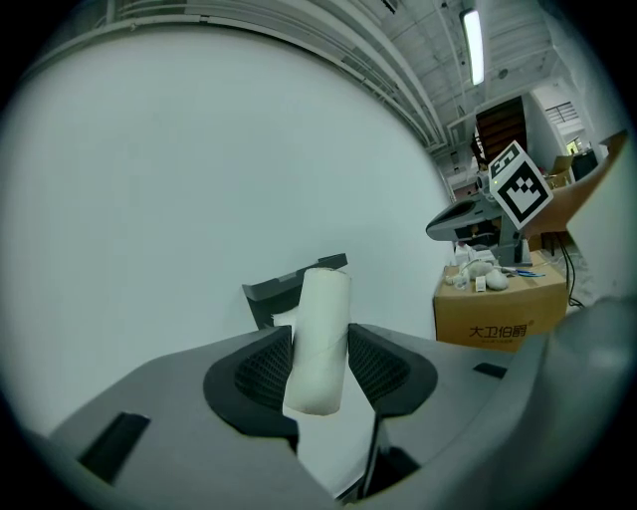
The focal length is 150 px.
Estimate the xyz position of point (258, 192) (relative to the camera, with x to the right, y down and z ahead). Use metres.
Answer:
(-0.127, -0.124, 0.284)

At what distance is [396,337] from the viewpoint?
0.226ft

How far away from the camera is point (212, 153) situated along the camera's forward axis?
237 mm

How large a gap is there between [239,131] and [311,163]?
0.203m

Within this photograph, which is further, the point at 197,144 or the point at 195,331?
the point at 197,144

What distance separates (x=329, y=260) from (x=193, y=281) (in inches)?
8.90

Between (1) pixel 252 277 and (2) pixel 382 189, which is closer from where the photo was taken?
(1) pixel 252 277

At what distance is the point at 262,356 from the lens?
6.2 centimetres

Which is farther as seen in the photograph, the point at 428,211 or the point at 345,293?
the point at 428,211

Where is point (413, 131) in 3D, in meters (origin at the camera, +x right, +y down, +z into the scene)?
(1.664, -2.157, 1.970)

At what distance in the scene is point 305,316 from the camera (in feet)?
0.336

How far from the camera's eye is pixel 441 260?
1063 mm

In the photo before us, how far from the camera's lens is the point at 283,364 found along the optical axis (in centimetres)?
8.2

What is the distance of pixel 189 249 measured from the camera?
20.0 centimetres

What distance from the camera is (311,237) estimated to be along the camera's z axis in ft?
1.117

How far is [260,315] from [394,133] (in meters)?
1.608

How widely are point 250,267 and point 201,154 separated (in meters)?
0.254

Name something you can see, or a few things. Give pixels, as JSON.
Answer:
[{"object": "strip light", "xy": [474, 45]}]
